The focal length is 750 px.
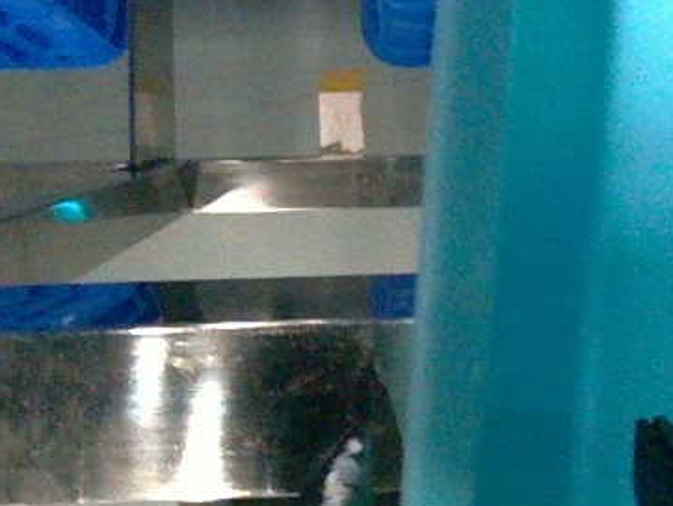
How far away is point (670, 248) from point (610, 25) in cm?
4.6

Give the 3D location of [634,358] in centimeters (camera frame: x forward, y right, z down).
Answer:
(14.2, 5.9, 2.1)

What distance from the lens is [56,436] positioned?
0.507 feet

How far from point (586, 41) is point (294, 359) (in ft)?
0.288

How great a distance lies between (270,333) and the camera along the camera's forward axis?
0.493 feet

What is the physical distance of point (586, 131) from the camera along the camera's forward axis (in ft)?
0.496

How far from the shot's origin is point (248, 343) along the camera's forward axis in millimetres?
151

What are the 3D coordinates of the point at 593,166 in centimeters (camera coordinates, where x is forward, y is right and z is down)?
(15.0, 5.3, -1.8)

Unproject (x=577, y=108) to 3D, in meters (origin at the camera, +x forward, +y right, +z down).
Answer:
(0.153, 0.050, -0.030)

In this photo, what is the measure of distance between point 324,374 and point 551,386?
0.046m

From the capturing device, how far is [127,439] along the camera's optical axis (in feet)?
0.506

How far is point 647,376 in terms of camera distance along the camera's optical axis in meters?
0.141

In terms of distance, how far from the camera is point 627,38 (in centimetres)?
14.1

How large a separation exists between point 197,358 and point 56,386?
0.028 m

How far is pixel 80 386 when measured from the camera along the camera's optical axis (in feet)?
0.503

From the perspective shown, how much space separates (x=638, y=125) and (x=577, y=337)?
44mm

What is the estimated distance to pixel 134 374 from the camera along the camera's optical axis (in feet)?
0.501
